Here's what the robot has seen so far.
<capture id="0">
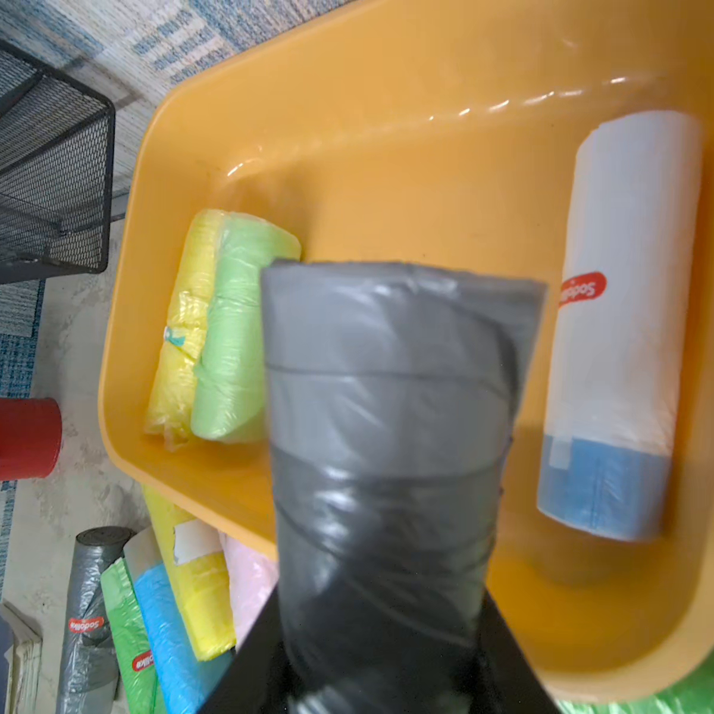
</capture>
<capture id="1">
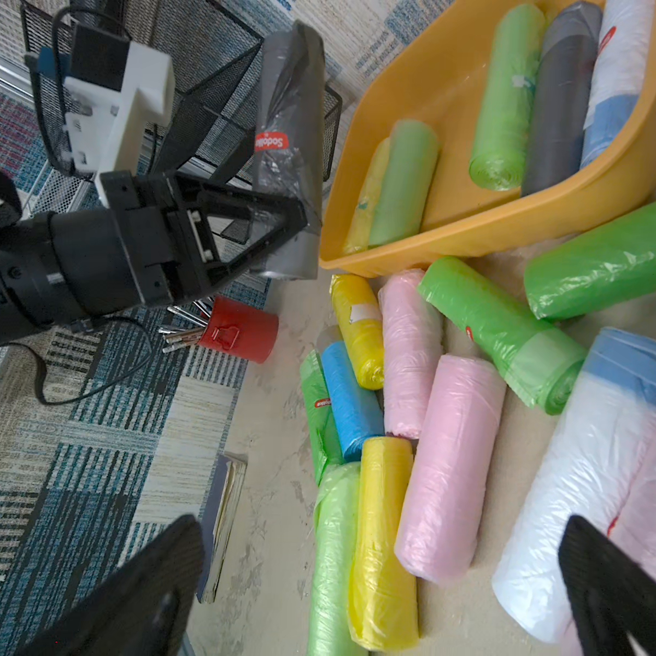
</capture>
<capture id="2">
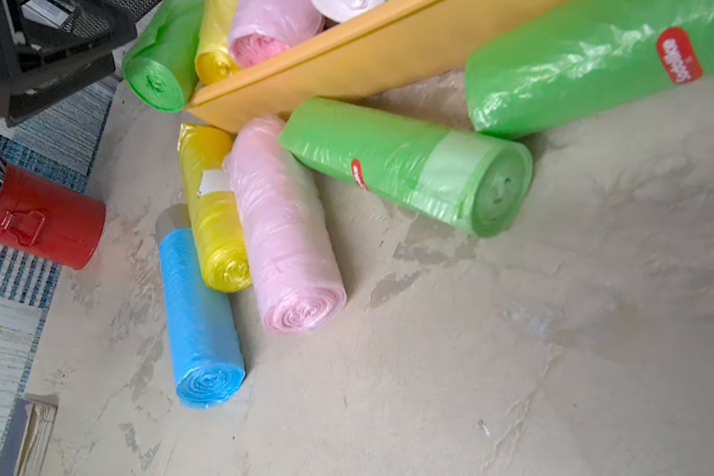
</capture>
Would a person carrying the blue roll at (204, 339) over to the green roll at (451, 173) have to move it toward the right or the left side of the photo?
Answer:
right
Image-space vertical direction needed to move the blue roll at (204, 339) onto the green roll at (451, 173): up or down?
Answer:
up
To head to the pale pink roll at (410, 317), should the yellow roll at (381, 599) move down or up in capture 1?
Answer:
up
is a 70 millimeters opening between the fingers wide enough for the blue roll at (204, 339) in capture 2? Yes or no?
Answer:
yes
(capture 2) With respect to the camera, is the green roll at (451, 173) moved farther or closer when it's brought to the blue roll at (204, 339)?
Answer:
farther
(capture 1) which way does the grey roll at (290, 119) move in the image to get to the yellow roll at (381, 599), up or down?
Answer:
down
